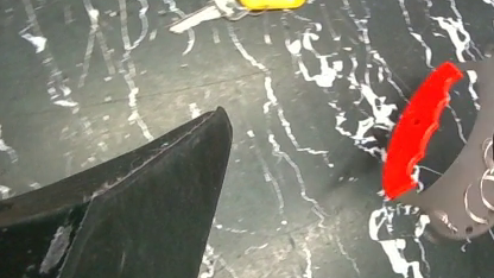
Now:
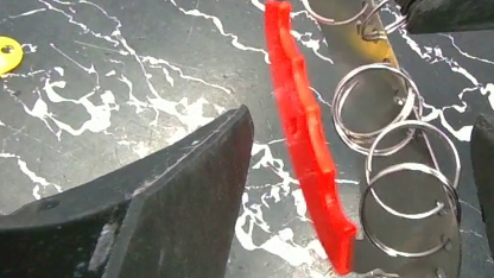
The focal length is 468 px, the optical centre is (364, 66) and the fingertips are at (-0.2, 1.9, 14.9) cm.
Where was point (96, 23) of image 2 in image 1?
[355, 6]
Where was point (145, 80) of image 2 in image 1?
[365, 67]
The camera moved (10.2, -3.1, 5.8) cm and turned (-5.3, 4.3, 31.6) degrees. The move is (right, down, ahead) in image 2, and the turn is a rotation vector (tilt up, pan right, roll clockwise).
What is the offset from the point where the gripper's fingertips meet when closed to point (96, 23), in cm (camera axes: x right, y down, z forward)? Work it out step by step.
Match in image 1: (355, 6)
Lens distortion: small
Without the rotation = (355, 6) rotated by (5.3, -4.3, -31.6) degrees = (278, -13)
Parallax in x = 278 - 96 = 182 px
Pixels from centre = 278 - 364 = -86 px
Depth = (focal length * move right - pixels from centre * move ahead) / parallax = (468 * 10.2 - (-86) * 5.8) / 182 = (4773.6 - (-498.8)) / 182 = 5272.4 / 182 = 29.0 cm
Right of the camera: about -16.8 cm
Down from the camera: about -2.7 cm
Offset = (right, down, depth) - fingertips = (-16.8, -2.7, 29.0) - (-0.2, 1.9, 14.9) = (-16.6, -4.6, 14.1) cm
Would the fingertips close on that exact spot? no
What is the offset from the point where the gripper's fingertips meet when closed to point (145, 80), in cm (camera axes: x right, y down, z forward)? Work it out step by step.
Match in image 1: (365, 67)
Lens distortion: small
Without the rotation = (365, 67) rotated by (5.3, -4.3, -31.6) degrees = (320, 35)
Parallax in x = 320 - 145 = 175 px
Pixels from centre = 320 - 364 = -44 px
Depth = (focal length * move right - pixels from centre * move ahead) / parallax = (468 * 10.2 - (-44) * 5.8) / 175 = (4773.6 - (-255.2)) / 175 = 5028.8 / 175 = 28.7 cm
Right of the camera = (x - centre x) * depth / focal length = (145 - 364) * 28.7 / 468 = -13.4 cm
Down from the camera = (y - centre y) * depth / focal length = (80 - 66) * 28.7 / 468 = 0.9 cm
Offset = (right, down, depth) - fingertips = (-13.4, 0.9, 28.7) - (-0.2, 1.9, 14.9) = (-13.2, -1.0, 13.8) cm
Would the fingertips close on that exact spot? no
